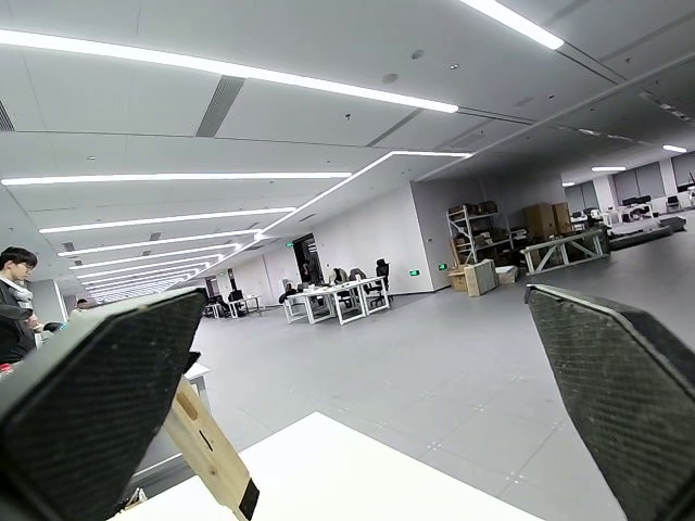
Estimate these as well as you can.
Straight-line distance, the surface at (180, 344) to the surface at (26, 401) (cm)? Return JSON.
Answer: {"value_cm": 4}
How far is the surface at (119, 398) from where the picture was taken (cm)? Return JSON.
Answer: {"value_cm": 6}
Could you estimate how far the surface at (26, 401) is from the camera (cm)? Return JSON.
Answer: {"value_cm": 5}
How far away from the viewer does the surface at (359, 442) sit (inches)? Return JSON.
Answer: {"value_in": 30}
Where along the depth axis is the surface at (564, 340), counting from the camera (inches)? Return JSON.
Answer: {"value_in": 3}
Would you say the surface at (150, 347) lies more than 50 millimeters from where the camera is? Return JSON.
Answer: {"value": true}
